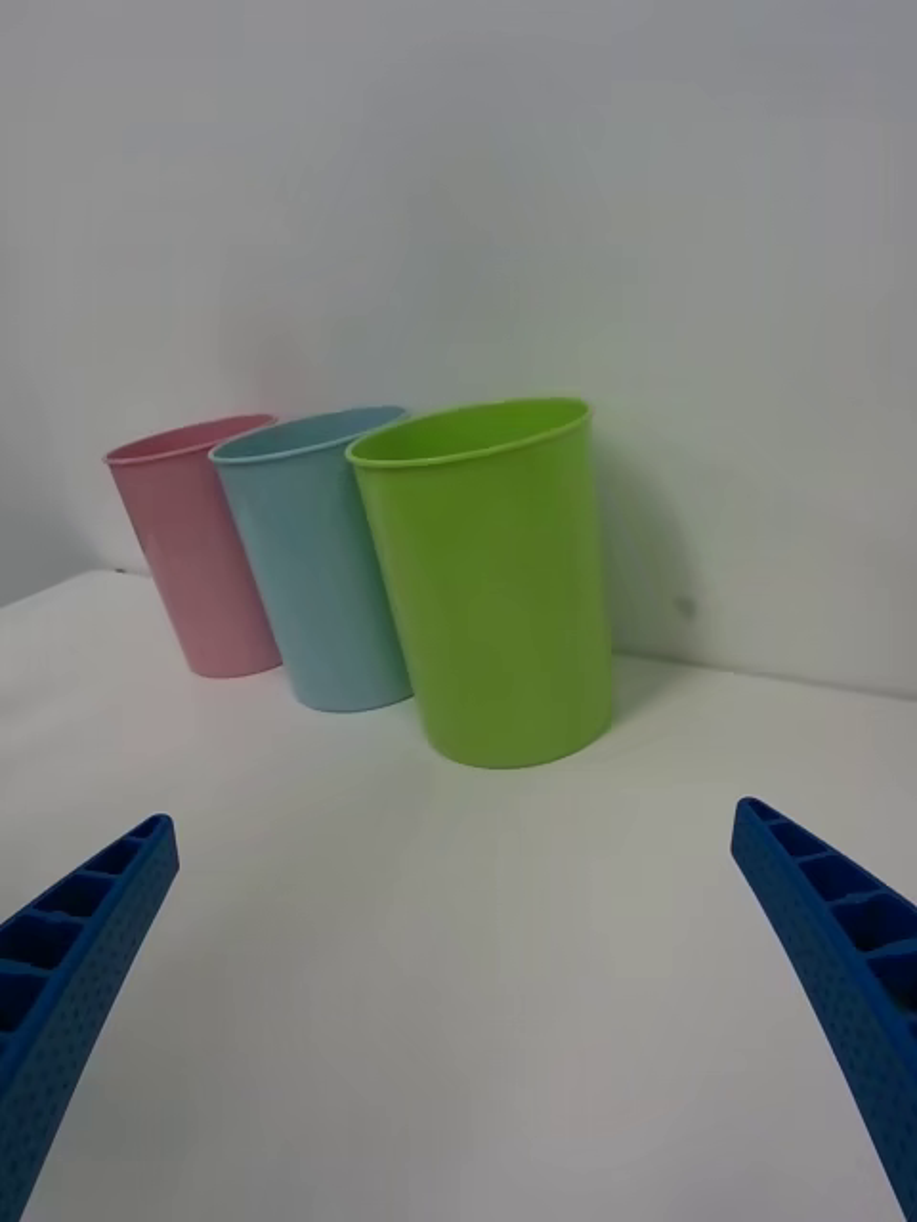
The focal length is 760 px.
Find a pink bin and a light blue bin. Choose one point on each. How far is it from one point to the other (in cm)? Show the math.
Pink bin: at (180, 510), depth: about 65.7 cm
Light blue bin: at (304, 527), depth: about 56.2 cm
Difference in the image plane: about 13.0 cm
Depth difference = 65.7 - 56.2 = 9.5 cm
Distance = sqrt(difference in the image plane^2 + depth difference^2) = sqrt(13.0^2 + 9.5^2) = 16.1 cm
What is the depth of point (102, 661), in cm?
83.2
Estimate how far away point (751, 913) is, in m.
0.375
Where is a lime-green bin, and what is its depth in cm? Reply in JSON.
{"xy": [488, 548], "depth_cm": 44.8}
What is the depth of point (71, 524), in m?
1.189
